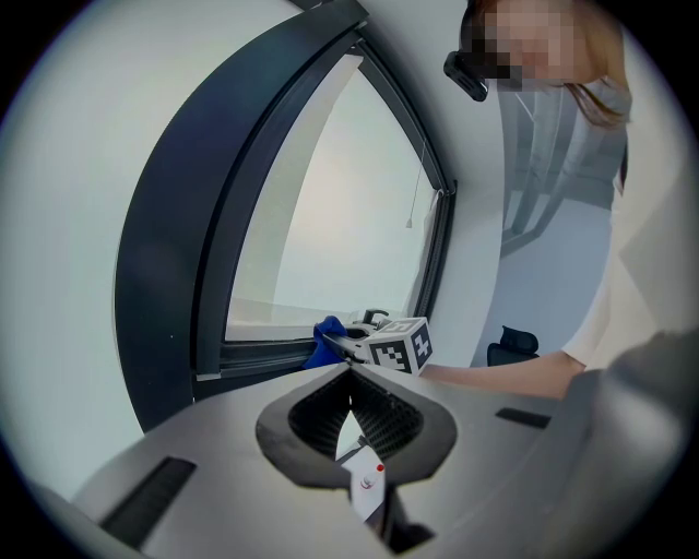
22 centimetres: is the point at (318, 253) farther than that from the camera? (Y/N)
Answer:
Y.
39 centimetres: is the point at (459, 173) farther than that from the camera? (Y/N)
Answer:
Y.
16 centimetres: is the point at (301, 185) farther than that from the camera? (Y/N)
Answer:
Y.
